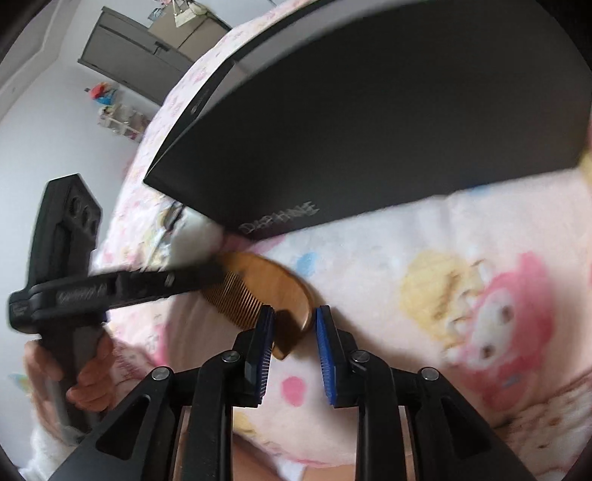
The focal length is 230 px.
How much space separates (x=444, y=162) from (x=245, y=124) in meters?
0.092

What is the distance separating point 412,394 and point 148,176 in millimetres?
176

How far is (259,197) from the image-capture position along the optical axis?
13.4 centimetres

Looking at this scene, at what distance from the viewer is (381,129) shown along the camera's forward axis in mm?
84

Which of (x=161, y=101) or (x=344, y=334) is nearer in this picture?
(x=344, y=334)

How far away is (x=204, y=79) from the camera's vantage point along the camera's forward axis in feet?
2.172

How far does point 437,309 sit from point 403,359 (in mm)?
28

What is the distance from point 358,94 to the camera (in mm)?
72

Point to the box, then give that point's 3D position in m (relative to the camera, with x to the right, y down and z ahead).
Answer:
[372, 118], at (0.030, -0.049, 0.080)

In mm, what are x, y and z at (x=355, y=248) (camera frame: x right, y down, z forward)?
(33, 4, 129)

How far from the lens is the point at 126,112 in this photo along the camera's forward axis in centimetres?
178.4

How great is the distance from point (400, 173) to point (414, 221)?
27mm

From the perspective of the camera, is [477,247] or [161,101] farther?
[161,101]

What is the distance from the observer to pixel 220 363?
7.0cm

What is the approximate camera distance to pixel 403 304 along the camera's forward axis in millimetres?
101

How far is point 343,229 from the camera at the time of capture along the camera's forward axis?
0.453ft

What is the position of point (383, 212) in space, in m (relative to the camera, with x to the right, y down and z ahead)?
(0.049, -0.016, 0.125)

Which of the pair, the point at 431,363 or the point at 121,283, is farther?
the point at 121,283
